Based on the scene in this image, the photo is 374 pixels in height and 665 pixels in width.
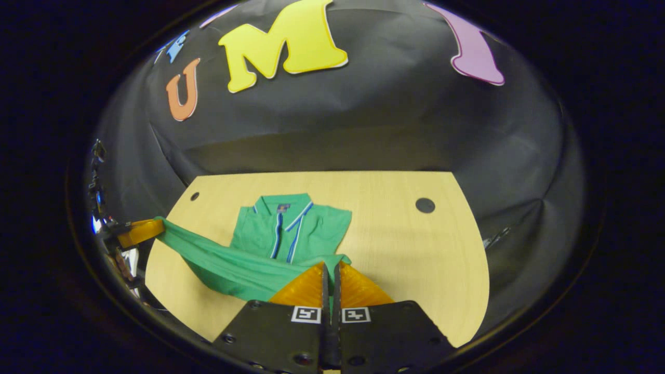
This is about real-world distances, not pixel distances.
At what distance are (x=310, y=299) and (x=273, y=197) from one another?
0.43 m

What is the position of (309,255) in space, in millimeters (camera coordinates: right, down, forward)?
(-51, 153, 325)

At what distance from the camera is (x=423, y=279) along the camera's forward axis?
0.820ft

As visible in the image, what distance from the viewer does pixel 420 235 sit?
12.89 inches

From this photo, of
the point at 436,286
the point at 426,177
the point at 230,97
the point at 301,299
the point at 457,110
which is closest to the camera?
the point at 301,299

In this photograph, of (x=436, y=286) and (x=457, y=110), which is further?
(x=457, y=110)

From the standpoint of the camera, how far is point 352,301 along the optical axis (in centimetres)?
7.9

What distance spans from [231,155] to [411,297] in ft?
2.30

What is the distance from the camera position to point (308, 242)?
0.35 meters

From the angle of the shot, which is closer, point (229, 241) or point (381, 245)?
point (381, 245)

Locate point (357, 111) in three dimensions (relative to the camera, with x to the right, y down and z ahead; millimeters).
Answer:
(55, -210, 345)

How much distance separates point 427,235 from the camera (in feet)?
1.07

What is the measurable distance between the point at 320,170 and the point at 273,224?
24.6cm

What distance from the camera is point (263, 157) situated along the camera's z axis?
20.00 inches

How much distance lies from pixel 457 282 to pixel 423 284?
8.4 centimetres

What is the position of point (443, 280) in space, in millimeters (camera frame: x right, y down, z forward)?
(221, 205, 234)

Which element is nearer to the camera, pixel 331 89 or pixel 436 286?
pixel 436 286

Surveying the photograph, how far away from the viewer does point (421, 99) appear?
286 millimetres

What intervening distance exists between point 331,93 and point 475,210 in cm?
61.7

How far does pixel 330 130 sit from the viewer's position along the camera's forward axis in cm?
40.1

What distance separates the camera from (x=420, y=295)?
22.4cm

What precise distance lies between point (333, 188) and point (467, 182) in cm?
44.7

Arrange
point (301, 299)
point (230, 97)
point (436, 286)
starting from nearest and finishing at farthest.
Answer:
1. point (301, 299)
2. point (436, 286)
3. point (230, 97)
